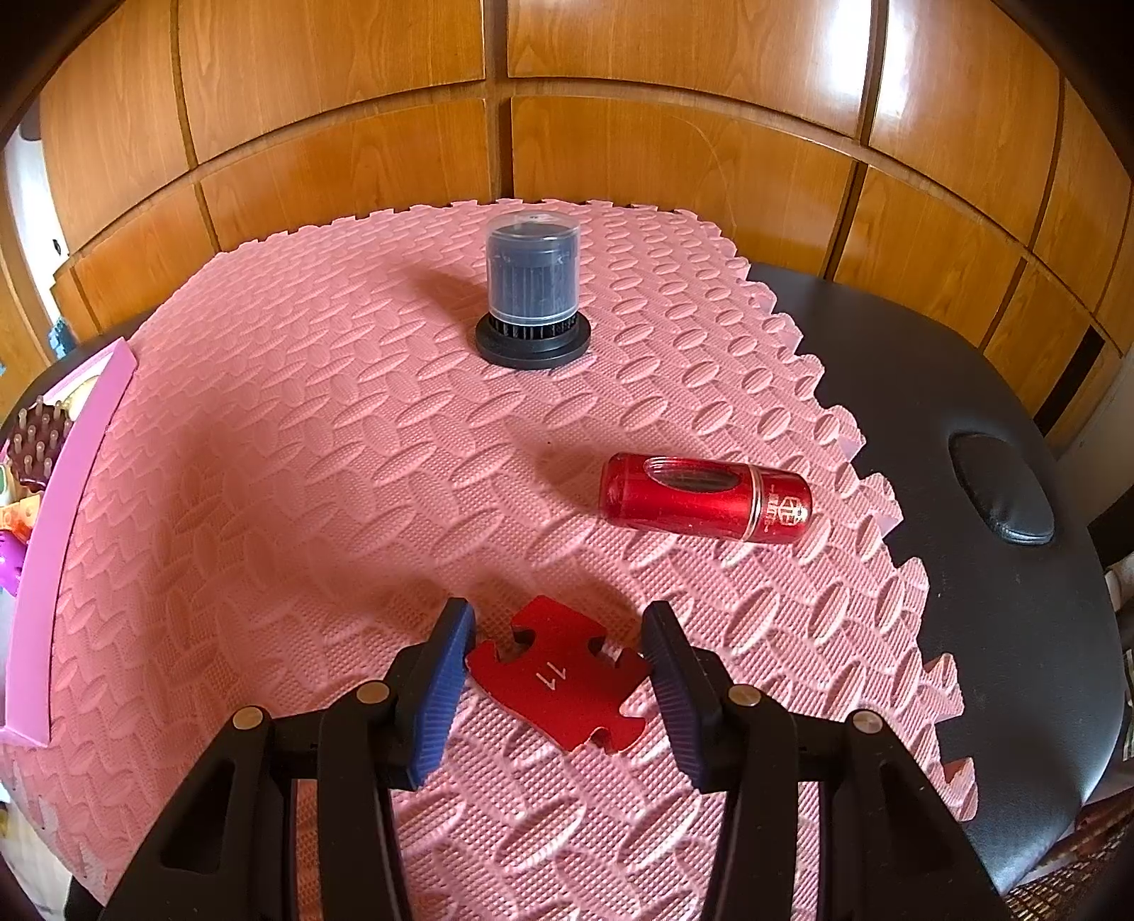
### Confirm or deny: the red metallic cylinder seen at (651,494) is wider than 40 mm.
no

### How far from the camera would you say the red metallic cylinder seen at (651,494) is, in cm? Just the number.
12.9

